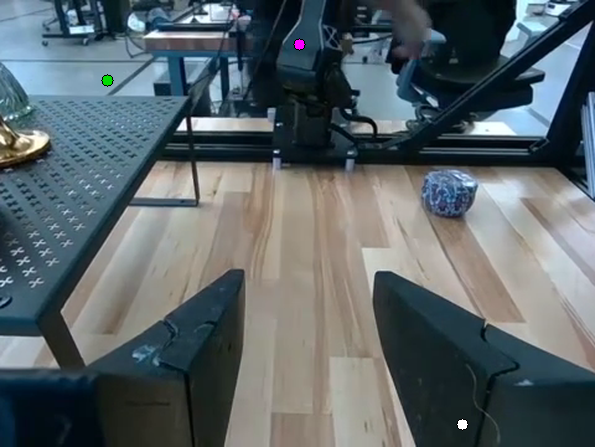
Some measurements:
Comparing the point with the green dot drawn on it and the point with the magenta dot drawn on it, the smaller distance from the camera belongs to the point with the magenta dot drawn on it.
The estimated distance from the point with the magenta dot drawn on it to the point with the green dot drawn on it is 128.0 in.
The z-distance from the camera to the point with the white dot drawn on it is 2.6 in.
